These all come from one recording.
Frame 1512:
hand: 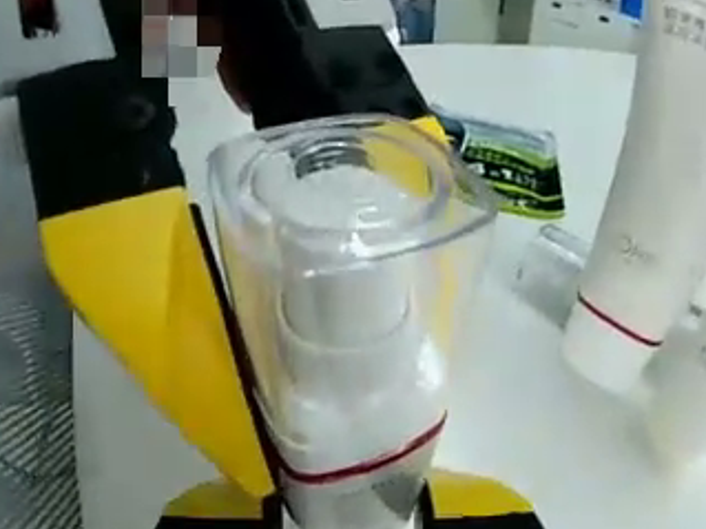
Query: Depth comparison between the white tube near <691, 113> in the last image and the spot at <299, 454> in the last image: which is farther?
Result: white tube near <691, 113> in the last image
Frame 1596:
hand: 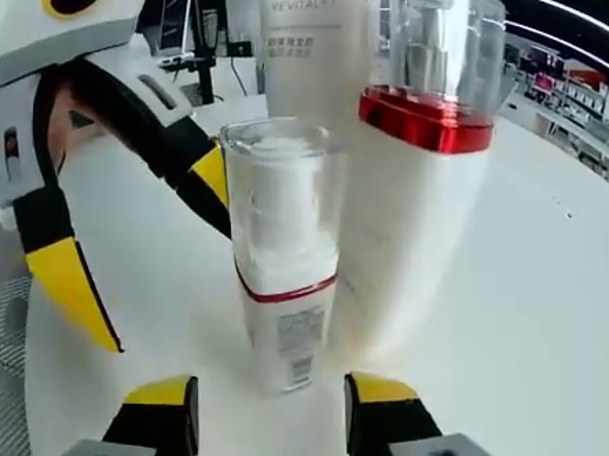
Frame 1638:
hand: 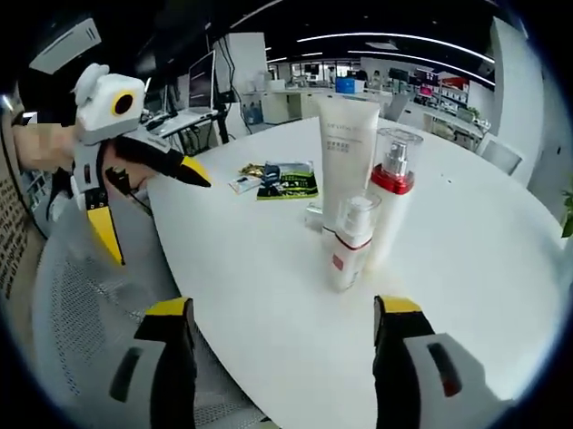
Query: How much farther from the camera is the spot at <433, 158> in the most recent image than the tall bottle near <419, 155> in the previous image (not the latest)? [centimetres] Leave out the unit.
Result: 40.8
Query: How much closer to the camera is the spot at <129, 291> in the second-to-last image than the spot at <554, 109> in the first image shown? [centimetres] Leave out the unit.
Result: 27.7
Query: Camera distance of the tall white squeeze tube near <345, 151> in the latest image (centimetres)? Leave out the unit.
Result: 17.0
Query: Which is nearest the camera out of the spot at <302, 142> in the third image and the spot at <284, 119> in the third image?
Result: spot at <302, 142> in the third image
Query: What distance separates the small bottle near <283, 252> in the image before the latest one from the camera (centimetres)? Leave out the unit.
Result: 7.1
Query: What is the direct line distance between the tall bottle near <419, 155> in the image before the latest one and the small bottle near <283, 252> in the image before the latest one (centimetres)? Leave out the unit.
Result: 4.4
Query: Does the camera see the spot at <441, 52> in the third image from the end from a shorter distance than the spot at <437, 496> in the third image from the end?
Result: No.
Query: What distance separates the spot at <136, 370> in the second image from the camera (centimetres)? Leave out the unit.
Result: 12.8
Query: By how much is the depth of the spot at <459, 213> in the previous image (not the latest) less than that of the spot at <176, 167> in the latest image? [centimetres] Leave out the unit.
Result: 11.0
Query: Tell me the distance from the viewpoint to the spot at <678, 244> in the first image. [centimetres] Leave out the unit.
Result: 12.4
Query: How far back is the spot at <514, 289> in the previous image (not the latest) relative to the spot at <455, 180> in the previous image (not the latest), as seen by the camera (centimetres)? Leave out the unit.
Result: 11.0
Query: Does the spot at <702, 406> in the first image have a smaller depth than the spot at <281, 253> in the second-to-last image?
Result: No.
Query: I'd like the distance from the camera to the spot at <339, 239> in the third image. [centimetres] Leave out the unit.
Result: 16.2
